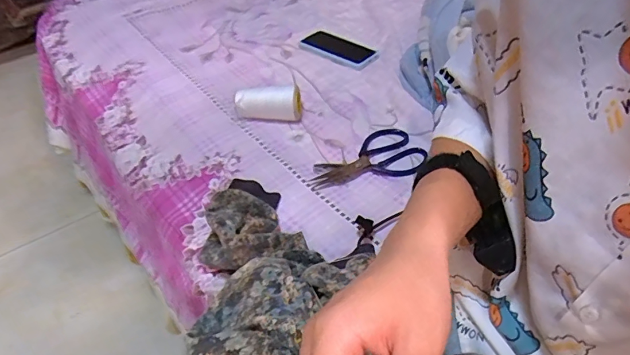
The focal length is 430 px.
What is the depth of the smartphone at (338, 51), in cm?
95.1
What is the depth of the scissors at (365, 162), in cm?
69.5
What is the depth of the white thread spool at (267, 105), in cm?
77.3
